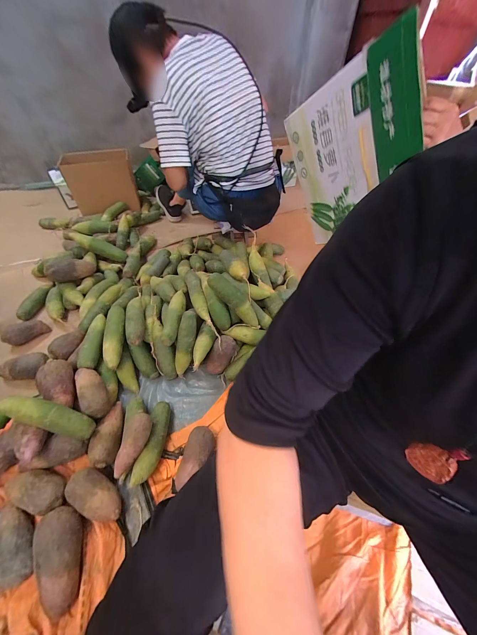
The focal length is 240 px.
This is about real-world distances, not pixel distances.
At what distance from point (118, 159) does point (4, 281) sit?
0.826 m

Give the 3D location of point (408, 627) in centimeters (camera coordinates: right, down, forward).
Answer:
(31.9, 58.4, 45.7)

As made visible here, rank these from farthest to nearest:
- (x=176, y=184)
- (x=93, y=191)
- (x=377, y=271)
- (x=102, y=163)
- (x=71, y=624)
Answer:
(x=93, y=191), (x=102, y=163), (x=176, y=184), (x=71, y=624), (x=377, y=271)

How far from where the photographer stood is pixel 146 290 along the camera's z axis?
970mm

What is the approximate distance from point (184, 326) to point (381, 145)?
2.050 ft

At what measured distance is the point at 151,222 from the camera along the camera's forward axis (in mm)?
1482

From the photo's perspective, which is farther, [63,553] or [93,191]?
[93,191]

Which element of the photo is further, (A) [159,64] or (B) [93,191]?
(B) [93,191]

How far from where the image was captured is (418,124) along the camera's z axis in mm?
420

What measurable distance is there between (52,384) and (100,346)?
0.159 m

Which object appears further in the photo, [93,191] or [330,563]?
[93,191]

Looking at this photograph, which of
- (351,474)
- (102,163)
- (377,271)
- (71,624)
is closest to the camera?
(377,271)

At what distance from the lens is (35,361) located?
0.756 m

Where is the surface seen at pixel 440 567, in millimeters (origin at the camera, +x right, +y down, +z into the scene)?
(250, 310, 301)

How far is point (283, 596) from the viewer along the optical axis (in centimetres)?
15.1

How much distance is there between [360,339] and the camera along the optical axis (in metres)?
0.181

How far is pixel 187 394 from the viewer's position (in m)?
0.753

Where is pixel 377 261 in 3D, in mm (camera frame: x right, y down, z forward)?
(91, -36, 159)

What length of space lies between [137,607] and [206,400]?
0.491 metres

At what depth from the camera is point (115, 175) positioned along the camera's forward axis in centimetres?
137.9

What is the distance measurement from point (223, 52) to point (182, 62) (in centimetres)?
18.2

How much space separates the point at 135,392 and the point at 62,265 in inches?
21.76

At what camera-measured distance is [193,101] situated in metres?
0.772
